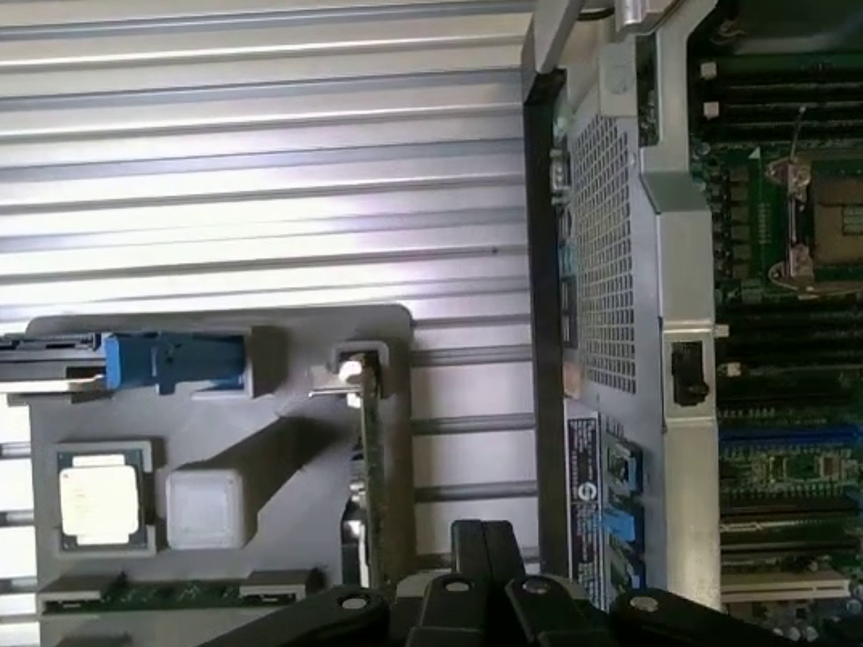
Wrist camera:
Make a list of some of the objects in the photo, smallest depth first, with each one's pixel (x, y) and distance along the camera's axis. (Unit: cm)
- white plastic cube: [206, 508], 21.9 cm
- CPU processor chip: [100, 501], 34.3 cm

